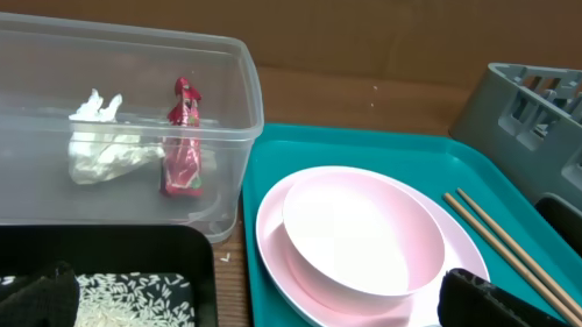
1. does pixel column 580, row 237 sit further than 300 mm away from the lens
yes
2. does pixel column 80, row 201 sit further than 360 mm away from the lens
no
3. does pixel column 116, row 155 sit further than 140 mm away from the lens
yes
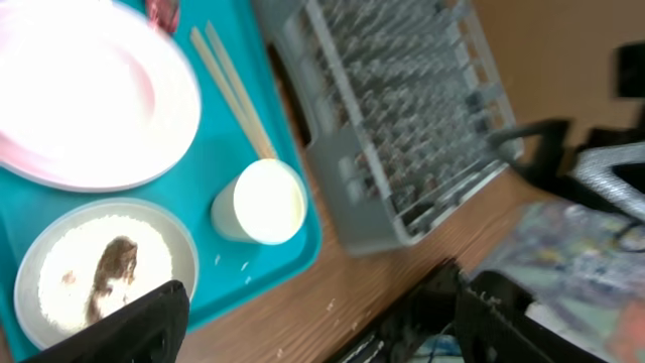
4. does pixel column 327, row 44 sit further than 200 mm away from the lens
yes
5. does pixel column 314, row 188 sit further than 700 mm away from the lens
no
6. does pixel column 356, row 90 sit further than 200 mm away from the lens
yes
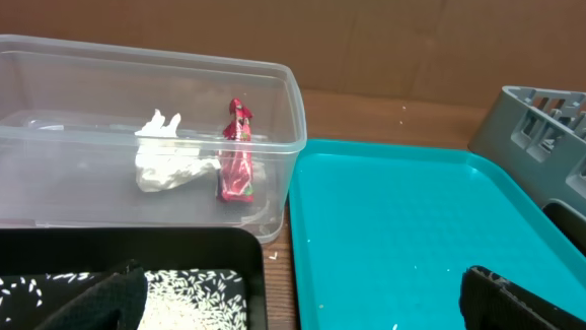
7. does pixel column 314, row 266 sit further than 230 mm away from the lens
yes
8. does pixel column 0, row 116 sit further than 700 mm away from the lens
no
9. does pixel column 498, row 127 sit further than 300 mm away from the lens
yes
